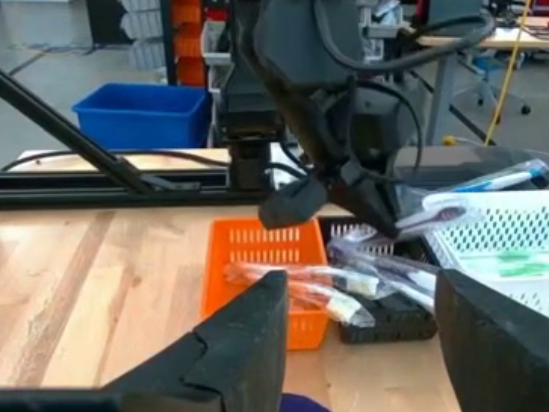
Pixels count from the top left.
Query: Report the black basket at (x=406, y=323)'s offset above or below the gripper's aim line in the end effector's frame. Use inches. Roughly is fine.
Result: 8 inches down.
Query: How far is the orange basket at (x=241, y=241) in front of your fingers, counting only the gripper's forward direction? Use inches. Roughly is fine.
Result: 15 inches.
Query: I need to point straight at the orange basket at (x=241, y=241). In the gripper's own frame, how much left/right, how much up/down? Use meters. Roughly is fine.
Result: 0.09 meters left, 0.17 meters down.
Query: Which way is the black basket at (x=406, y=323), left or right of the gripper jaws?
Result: Right.
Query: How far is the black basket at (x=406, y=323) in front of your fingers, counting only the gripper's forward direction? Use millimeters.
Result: 268 millimeters.
